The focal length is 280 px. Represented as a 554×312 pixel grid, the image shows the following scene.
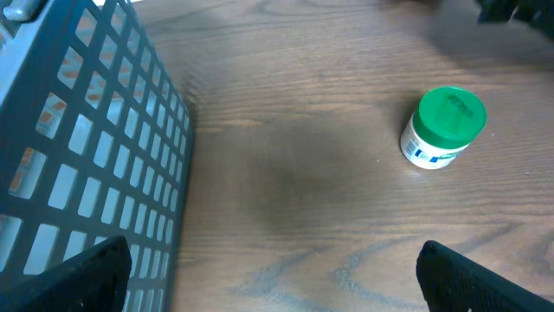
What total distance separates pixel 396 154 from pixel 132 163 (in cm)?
30.8

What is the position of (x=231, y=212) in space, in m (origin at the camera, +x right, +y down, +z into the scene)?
(-0.062, 0.073, 0.367)

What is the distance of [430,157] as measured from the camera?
0.321m

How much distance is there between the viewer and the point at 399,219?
0.335 meters

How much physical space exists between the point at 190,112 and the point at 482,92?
0.426 m

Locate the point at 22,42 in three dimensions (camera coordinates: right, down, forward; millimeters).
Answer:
(-124, -55, 135)

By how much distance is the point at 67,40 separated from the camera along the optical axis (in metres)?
0.173

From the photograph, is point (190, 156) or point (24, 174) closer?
point (24, 174)

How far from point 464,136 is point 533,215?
0.141 m

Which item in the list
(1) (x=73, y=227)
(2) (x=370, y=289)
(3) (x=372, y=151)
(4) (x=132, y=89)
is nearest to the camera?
(1) (x=73, y=227)

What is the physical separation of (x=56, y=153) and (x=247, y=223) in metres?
0.231

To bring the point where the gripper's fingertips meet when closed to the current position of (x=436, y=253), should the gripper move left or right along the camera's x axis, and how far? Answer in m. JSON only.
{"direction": "right", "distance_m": 0.047}

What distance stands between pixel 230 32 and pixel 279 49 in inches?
4.03

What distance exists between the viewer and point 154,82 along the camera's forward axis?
28.7 cm

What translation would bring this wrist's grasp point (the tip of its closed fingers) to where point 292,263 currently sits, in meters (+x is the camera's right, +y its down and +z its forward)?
(0.016, 0.092, 0.236)

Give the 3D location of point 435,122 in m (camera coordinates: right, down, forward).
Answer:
(0.162, -0.035, 0.289)

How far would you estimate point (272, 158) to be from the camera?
39.1 cm

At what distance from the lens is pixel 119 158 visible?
0.224 m

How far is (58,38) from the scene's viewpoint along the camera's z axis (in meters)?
0.157

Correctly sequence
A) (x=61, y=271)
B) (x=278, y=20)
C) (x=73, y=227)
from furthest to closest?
1. (x=278, y=20)
2. (x=73, y=227)
3. (x=61, y=271)

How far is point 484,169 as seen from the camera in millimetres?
345

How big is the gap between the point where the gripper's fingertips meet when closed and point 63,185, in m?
0.150

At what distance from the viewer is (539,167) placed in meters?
0.337

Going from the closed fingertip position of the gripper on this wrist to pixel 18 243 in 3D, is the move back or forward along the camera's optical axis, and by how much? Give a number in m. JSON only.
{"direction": "forward", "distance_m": 0.043}

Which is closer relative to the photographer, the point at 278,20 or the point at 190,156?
the point at 190,156

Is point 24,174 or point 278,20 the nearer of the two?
point 24,174

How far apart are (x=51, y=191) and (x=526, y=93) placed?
526mm
